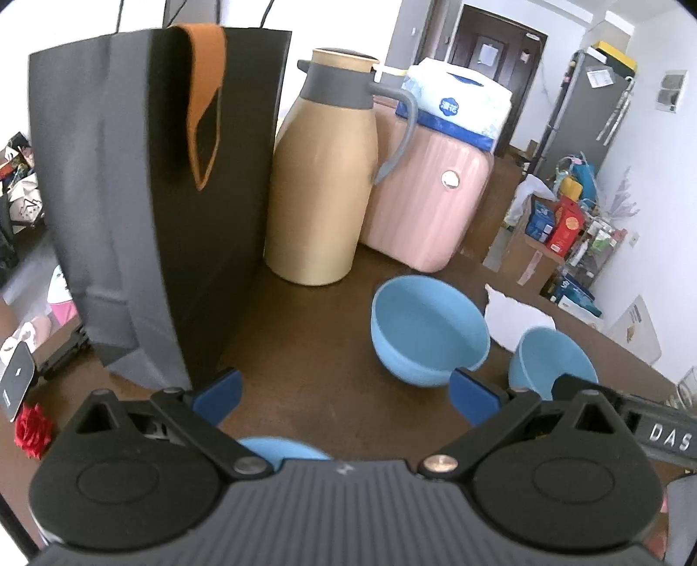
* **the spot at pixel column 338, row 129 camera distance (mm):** 335
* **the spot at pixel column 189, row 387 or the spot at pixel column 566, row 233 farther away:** spot at pixel column 566, row 233
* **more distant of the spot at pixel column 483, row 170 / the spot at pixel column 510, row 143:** spot at pixel column 510, row 143
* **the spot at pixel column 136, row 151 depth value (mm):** 122
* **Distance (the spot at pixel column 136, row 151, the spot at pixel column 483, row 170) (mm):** 406
